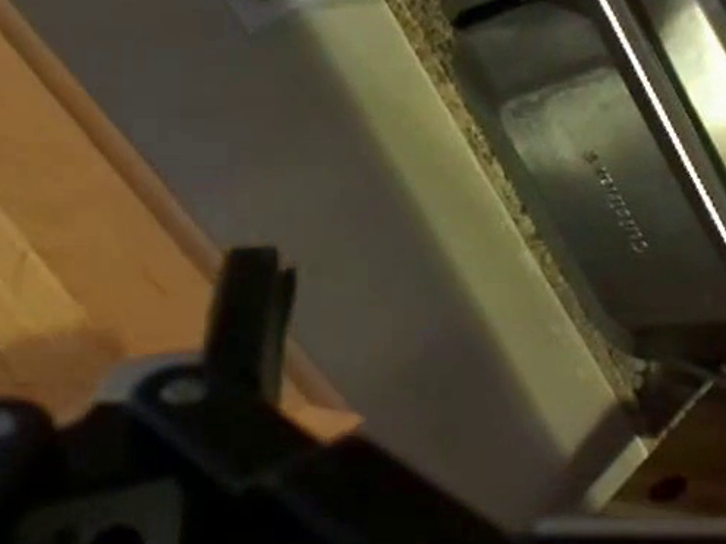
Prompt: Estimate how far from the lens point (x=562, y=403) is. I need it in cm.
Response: 92.0 cm.

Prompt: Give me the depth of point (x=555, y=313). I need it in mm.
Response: 928 mm.

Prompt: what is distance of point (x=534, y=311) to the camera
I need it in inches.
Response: 36.0 in.

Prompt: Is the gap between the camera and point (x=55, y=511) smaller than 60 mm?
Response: No.

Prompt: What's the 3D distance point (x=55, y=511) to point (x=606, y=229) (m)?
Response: 0.605 m.

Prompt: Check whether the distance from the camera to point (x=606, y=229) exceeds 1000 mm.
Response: No.

